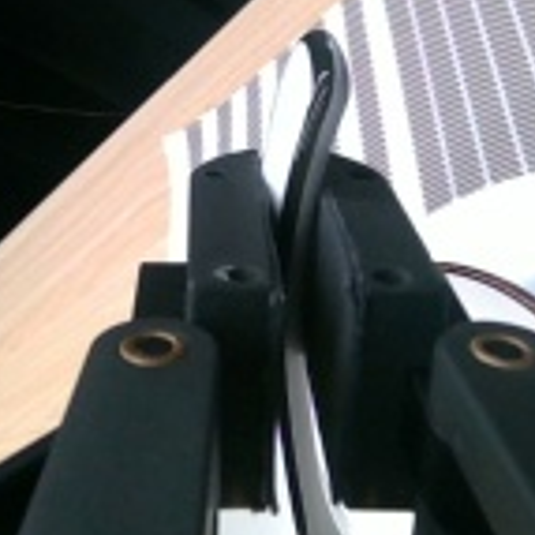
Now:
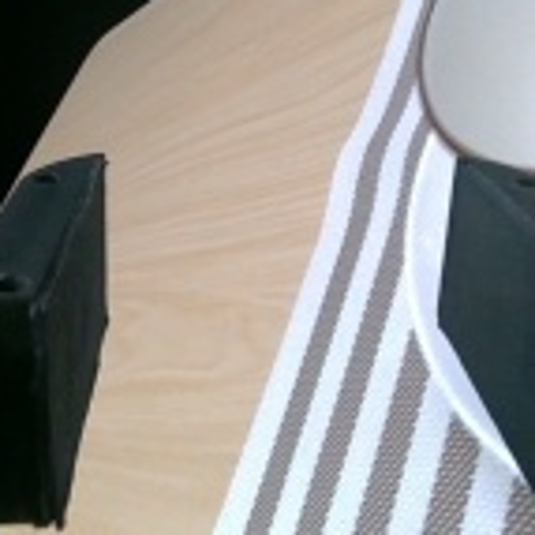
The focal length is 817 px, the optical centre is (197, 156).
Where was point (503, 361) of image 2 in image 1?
on the gripper
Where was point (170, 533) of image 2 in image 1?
out of view
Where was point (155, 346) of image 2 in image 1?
out of view
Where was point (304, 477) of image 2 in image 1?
out of view
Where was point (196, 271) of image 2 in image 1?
out of view
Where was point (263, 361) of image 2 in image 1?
out of view
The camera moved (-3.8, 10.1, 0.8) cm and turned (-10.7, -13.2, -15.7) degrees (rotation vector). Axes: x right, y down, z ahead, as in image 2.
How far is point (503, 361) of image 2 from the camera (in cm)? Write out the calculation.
Same point in image 1: it moves with the camera, so can't triangulate
Depth ≈ 8.8 cm
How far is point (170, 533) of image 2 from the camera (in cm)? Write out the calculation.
Same point in image 1: out of view, so can't triangulate
Depth ≈ 27.8 cm
